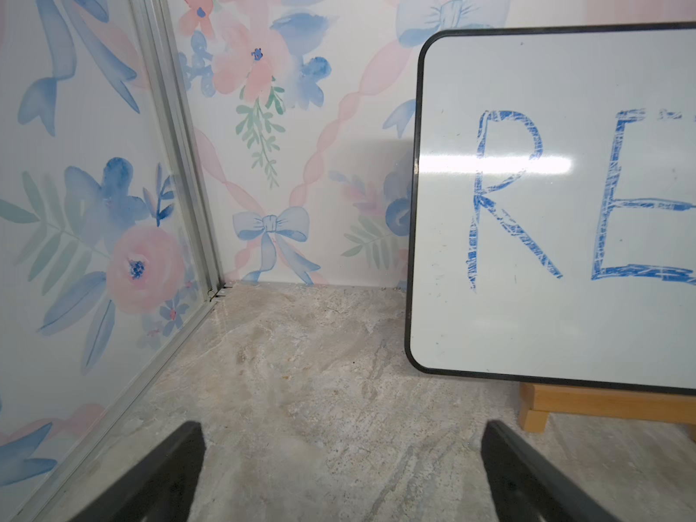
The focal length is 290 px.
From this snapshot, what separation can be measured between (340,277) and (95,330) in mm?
348

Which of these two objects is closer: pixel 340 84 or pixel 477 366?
pixel 477 366

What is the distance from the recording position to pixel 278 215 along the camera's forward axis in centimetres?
50.6

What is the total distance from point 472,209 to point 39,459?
1.574 feet

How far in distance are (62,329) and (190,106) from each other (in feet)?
1.10

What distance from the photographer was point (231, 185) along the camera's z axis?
19.52 inches

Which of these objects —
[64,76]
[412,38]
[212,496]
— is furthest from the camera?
[412,38]

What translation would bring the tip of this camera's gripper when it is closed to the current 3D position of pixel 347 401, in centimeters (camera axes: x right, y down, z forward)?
(0.1, 9.2, 22.4)

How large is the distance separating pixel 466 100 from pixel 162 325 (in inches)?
19.21

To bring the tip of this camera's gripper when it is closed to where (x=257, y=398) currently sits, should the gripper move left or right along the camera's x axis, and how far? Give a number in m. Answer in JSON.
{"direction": "left", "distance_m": 0.100}

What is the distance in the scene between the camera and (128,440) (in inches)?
11.05

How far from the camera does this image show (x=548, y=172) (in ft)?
0.86

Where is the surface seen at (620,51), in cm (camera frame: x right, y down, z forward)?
(22.8, -16.4, 25.0)

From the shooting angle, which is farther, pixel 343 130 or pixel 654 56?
pixel 343 130

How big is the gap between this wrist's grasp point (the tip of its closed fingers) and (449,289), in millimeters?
209

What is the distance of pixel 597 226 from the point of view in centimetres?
26.4

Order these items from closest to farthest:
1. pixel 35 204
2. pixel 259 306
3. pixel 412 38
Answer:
pixel 35 204 → pixel 412 38 → pixel 259 306

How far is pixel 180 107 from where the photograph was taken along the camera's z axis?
437mm

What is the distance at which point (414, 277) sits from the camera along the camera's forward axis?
0.917 feet

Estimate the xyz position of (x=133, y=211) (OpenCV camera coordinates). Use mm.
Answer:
(-289, -63, 390)

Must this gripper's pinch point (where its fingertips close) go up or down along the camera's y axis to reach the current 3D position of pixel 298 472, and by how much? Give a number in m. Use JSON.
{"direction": "down", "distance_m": 0.124}

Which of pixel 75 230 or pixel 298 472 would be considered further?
pixel 75 230

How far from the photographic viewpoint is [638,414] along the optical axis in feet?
0.81

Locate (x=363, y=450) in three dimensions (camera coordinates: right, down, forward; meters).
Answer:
(0.014, 0.167, 0.271)

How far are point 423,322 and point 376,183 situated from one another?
0.832 feet

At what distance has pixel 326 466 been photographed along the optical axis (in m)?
0.26
